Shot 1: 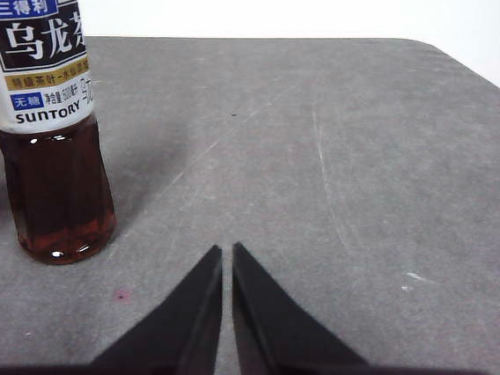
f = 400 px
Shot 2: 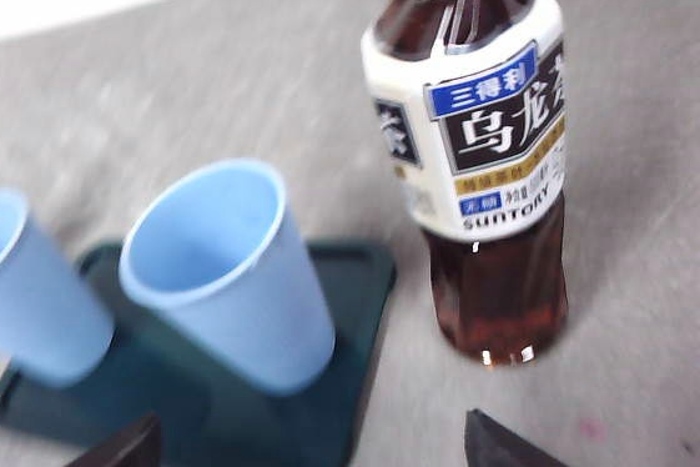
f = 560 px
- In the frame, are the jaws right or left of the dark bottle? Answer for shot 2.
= left
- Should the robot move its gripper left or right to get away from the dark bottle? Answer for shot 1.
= right
